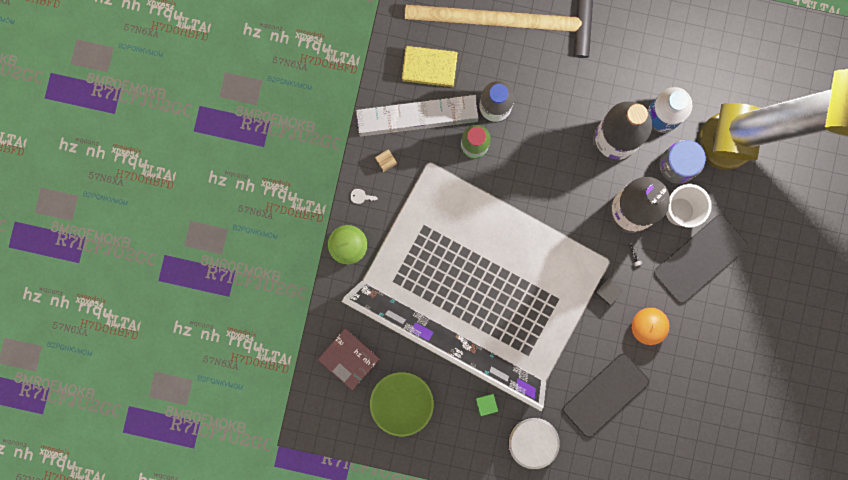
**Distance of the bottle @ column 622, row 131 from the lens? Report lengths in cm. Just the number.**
255

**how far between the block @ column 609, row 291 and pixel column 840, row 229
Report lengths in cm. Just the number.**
41

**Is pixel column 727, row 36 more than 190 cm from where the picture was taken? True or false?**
true

